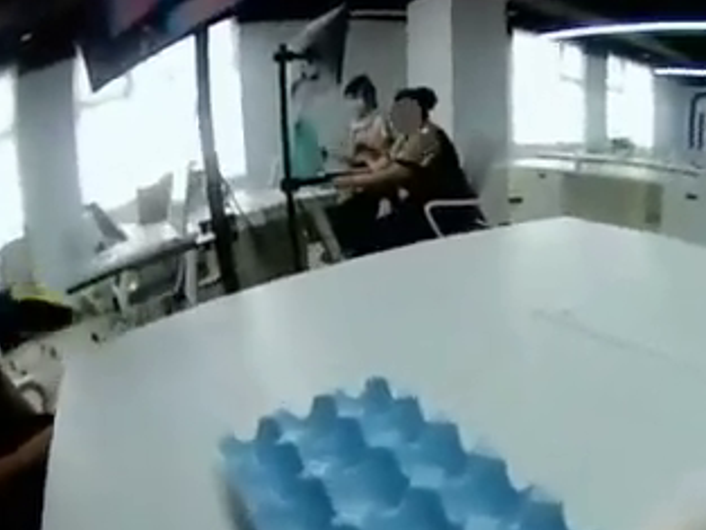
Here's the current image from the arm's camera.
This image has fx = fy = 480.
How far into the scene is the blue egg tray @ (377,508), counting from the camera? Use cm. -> 23.6 cm
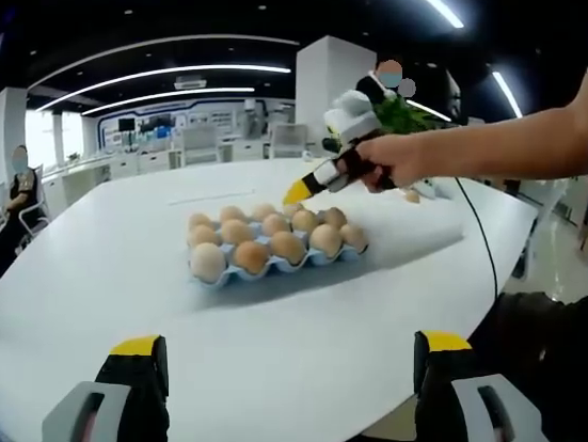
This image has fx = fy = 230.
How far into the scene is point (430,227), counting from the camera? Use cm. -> 44.6 cm
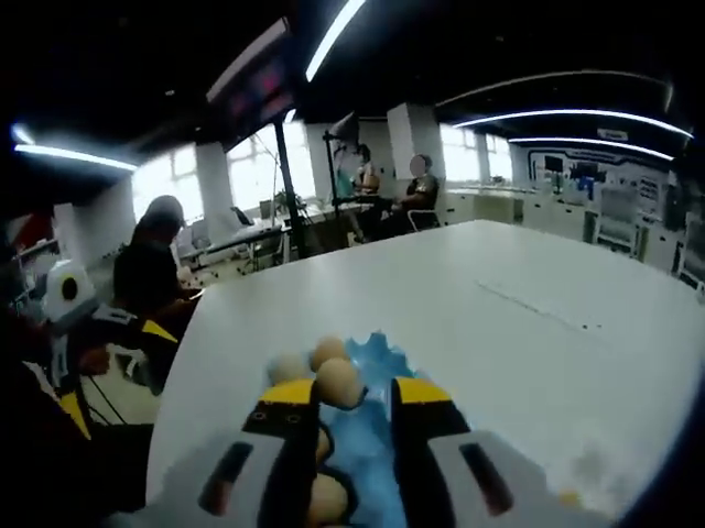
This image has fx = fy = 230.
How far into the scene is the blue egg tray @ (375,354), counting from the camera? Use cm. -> 25.2 cm
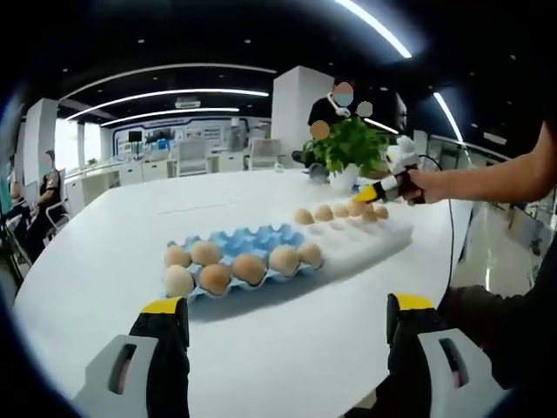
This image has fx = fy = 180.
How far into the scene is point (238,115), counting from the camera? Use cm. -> 573.3 cm
